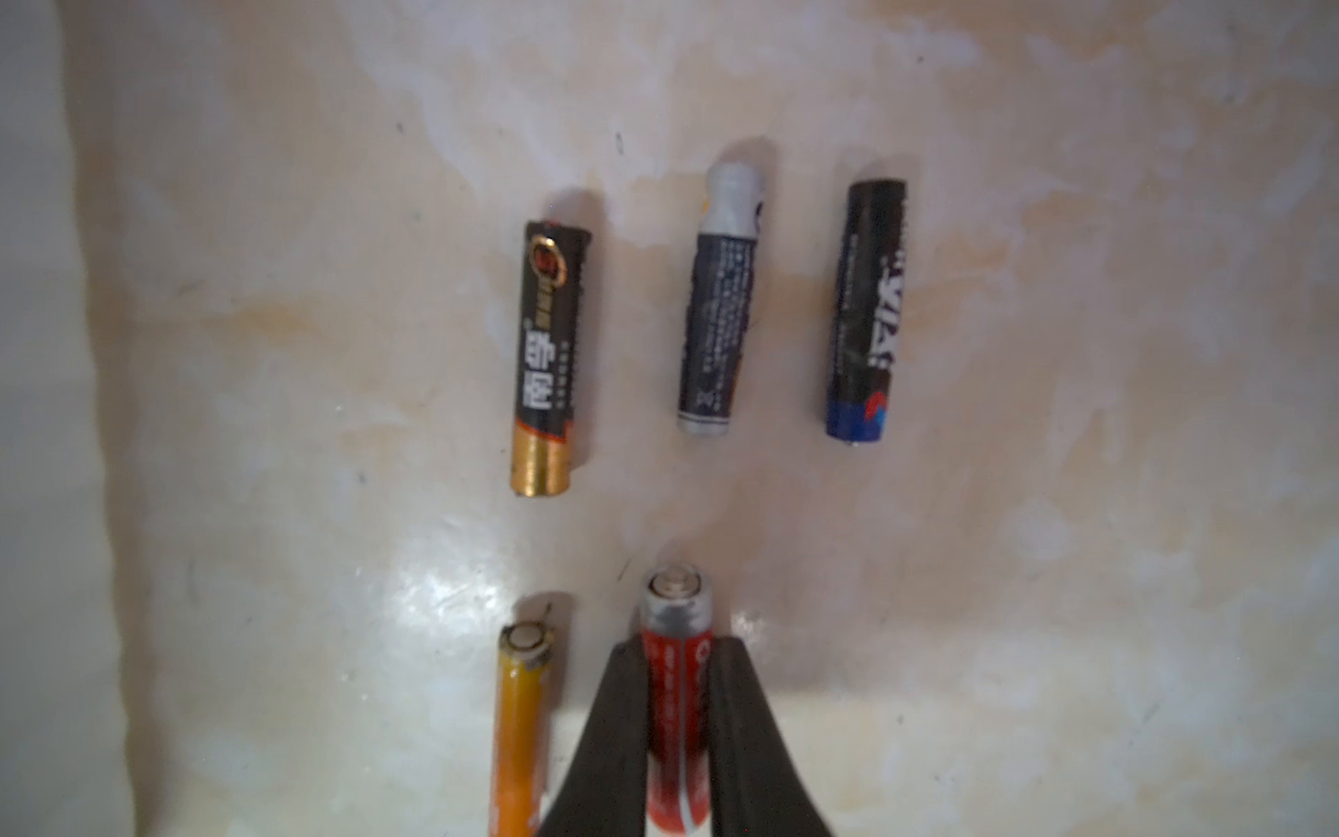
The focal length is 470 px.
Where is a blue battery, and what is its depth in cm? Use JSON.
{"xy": [872, 268], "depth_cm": 8.1}
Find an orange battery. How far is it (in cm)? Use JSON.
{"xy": [527, 637], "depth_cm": 9.1}
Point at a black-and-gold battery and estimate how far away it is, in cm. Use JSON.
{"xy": [555, 245], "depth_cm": 7.6}
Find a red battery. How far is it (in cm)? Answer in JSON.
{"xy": [676, 594], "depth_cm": 9.0}
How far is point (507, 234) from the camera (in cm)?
8.3
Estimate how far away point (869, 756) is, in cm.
11.0
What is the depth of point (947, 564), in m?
0.102
